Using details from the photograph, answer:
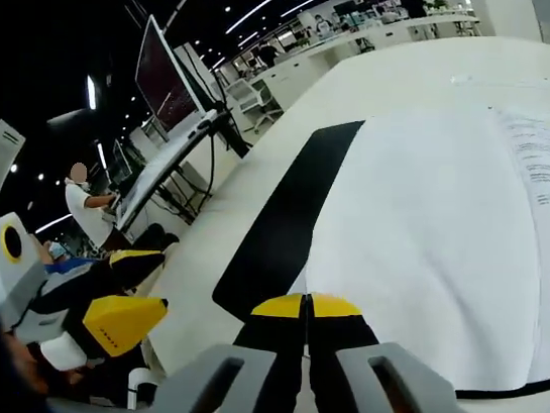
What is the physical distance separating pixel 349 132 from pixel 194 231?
313 mm

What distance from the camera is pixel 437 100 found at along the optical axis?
0.731 feet

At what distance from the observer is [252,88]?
2.688m

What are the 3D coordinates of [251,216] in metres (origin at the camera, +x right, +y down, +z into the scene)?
(-0.032, 0.014, 0.289)

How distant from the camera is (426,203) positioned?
0.142 meters

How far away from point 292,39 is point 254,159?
5854 mm

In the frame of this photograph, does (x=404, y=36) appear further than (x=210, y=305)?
Yes

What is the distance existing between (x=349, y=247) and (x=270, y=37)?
6.107m

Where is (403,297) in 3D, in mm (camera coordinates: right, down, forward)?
(80, 60, 110)

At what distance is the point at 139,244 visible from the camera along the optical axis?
4.320 feet

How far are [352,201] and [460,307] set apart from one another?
0.140m

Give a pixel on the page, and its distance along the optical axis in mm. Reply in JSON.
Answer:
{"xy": [425, 208], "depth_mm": 140}

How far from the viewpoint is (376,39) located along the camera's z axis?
1.442 meters

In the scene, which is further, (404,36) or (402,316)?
(404,36)

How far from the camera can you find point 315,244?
0.621 ft

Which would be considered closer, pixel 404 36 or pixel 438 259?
pixel 438 259

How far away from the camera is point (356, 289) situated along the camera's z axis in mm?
136

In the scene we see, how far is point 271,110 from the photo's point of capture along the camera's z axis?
116.95 inches
